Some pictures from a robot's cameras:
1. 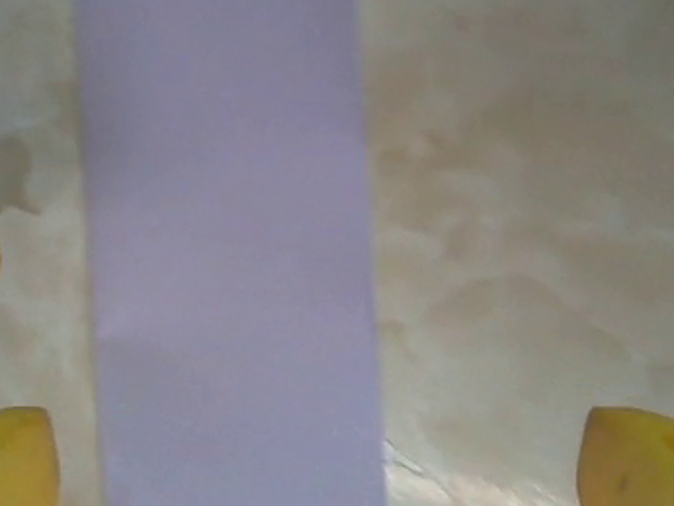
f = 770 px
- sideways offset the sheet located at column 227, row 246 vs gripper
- Maybe 23 millimetres left.
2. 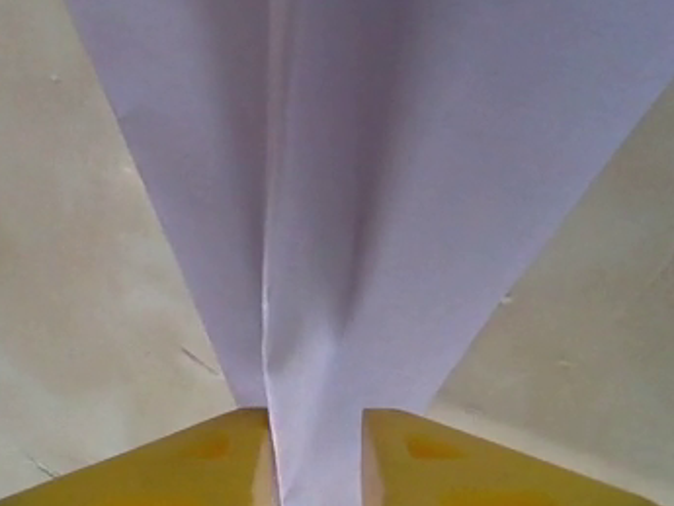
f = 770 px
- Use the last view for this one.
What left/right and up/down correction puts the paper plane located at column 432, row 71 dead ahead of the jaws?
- The offset is 13 millimetres right and 43 millimetres up.
